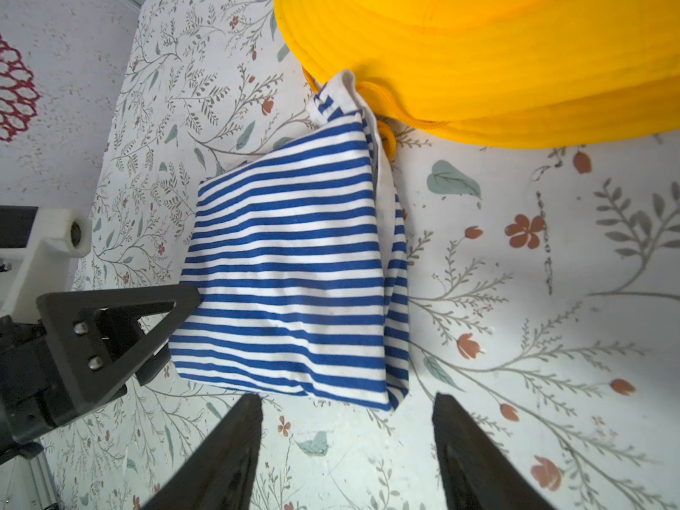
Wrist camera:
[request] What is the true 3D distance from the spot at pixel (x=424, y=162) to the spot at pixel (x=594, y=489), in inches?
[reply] Looks like 6.3 in.
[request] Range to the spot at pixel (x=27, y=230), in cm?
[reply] 19.2 cm or so.
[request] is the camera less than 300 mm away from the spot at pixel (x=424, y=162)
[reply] Yes
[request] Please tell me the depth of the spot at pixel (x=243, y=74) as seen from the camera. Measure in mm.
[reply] It's about 284 mm away.
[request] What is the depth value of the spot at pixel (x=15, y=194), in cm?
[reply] I'd say 46.8 cm.
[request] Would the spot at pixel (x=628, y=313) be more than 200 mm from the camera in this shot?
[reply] No
